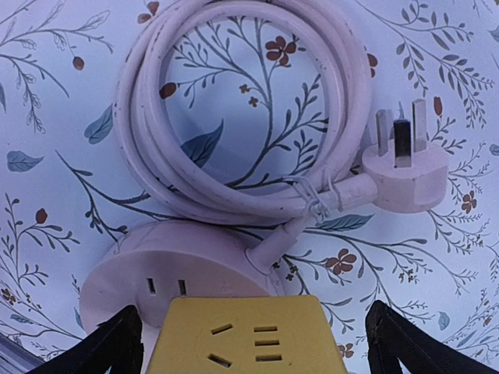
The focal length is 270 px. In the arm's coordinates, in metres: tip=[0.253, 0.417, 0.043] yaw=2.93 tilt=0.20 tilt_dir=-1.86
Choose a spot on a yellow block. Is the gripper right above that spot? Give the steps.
Yellow block: at (260, 335)
Spot straight below the gripper: (252, 277)
Offset right in the image ~ 0.002 m
Offset up in the image ~ 0.010 m (measured in the arm's xy plane; from this camera angle, the point appears below the landing spot)
Image right, in the arm's axes = (cos(yaw), sin(yaw)) = (cos(2.93), sin(2.93)) = (-0.978, 0.210)
Image up, in the arm's axes = (-sin(yaw), cos(yaw)) = (-0.210, -0.978)
Move = offset right * image right + offset up * image up = 0.002 * (-0.978, 0.210) + 0.010 * (-0.210, -0.978) = (-0.004, -0.009) m
Goal = tip + move = (0.253, 0.417) + (-0.004, -0.009) = (0.249, 0.408) m
Distance to move = sqrt((-0.004)**2 + (-0.009)**2) = 0.010 m
Lined up (within 0.02 m)? 0.010 < 0.02, so yes
